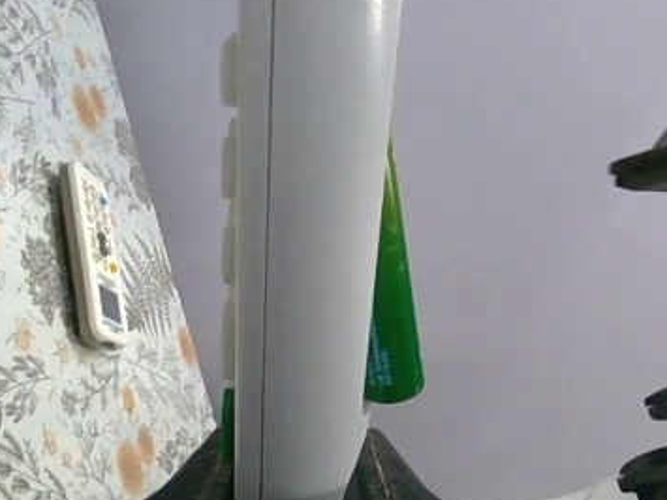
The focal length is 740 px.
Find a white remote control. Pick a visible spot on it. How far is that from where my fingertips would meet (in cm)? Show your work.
Where the fingertips would meet: at (299, 443), depth ≈ 14.9 cm
White remote control: at (85, 198), depth ≈ 51.5 cm
Forward = object depth − fingertip depth = 51.5 − 14.9 = 36.6 cm
Right of the fingertips ≈ -15.3 cm
Down from the fingertips ≈ -12.7 cm
Distance = √(forward² + right² + down²) = √(36.6² + (-15.3)² + (-12.7)²) = 41.7 cm
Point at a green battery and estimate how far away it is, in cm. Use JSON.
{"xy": [393, 352], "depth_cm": 11.1}
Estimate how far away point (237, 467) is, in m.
0.10
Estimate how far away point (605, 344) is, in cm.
76.1
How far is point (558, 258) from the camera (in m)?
0.75
